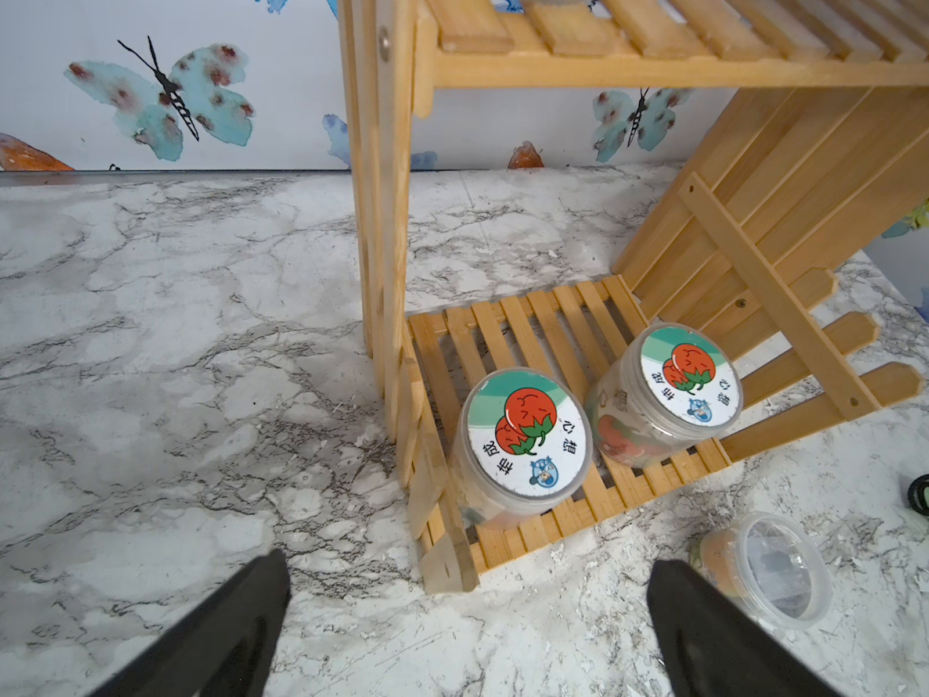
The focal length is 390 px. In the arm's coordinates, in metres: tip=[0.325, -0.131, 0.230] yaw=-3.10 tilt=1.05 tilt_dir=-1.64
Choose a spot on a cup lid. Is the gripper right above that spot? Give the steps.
Cup lid: pixel (525, 424)
Spot straight below the gripper: (410, 606)
Error right in the picture ≈ 0.057 m
Error up in the picture ≈ 0.086 m
Picture right, in the arm's axes = (cos(yaw), sin(yaw)) = (cos(-3.10), sin(-3.10)) = (-0.999, -0.042)
Picture up, in the arm's axes = (-sin(yaw), cos(yaw)) = (0.042, -0.999)
Move = error right × picture right + error up × picture up = 0.057 × (-0.999, -0.042) + 0.086 × (0.042, -0.999) = (-0.053, -0.088) m
Target = tip + move = (0.325, -0.131) + (-0.053, -0.088) = (0.272, -0.219) m
Distance to move = √((-0.053)² + (-0.088)²) = 0.103 m
Lined up (within 0.02 m)? 0.103 ≥ 0.02, so no
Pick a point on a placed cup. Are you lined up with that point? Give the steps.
Placed cup: pixel (761, 562)
Spot straight below the gripper: (410, 606)
Error right in the picture ≈ 0.243 m
Error up in the picture ≈ 0.024 m
Picture right, in the arm's axes = (cos(yaw), sin(yaw)) = (cos(-3.10), sin(-3.10)) = (-0.999, -0.042)
Picture up, in the arm's axes = (-sin(yaw), cos(yaw)) = (0.042, -0.999)
Move = error right × picture right + error up × picture up = 0.243 × (-0.999, -0.042) + 0.024 × (0.042, -0.999) = (-0.242, -0.034) m
Target = tip + move = (0.325, -0.131) + (-0.242, -0.034) = (0.083, -0.165) m
Distance to move = √((-0.242)² + (-0.034)²) = 0.244 m
Lined up (within 0.02 m)? 0.244 ≥ 0.02, so no
